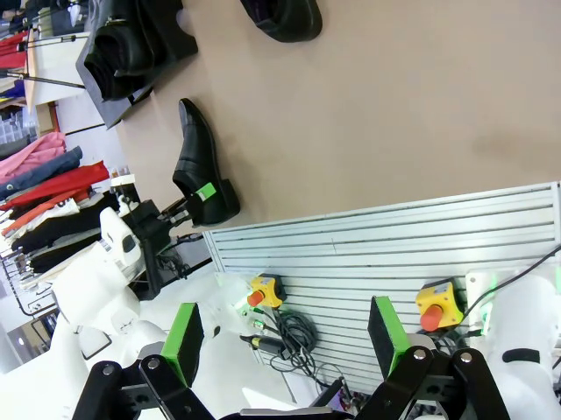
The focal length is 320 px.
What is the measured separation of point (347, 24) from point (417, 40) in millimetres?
103

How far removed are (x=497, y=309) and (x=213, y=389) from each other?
3.107ft

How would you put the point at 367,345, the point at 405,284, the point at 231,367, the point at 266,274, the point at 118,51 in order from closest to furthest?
the point at 118,51 < the point at 405,284 < the point at 367,345 < the point at 266,274 < the point at 231,367

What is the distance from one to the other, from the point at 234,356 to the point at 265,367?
0.402 ft

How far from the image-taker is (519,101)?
279mm

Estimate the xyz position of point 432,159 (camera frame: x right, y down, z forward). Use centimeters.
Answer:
(19.6, -7.5, 38.1)

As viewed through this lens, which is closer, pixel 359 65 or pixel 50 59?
pixel 359 65

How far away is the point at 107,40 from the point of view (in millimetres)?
491

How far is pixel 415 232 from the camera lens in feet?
1.894

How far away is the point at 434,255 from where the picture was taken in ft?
1.861

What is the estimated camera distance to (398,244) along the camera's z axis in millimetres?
612

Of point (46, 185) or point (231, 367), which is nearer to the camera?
point (231, 367)

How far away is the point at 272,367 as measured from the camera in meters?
1.111

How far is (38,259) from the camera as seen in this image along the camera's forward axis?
1.466 metres

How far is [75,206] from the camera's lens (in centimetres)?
159.6

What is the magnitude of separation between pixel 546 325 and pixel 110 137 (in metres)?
4.008

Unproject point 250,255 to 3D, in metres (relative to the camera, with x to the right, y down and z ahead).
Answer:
(-0.096, 0.113, 0.940)

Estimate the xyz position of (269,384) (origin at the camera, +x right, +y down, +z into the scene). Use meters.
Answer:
(-0.048, 0.621, 1.070)

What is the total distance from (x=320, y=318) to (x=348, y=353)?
13.1 cm

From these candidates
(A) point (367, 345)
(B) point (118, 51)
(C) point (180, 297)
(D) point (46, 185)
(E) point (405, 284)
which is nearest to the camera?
(B) point (118, 51)

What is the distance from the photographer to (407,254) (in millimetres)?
606

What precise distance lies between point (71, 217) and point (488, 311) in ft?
6.512

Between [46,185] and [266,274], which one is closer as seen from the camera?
[266,274]
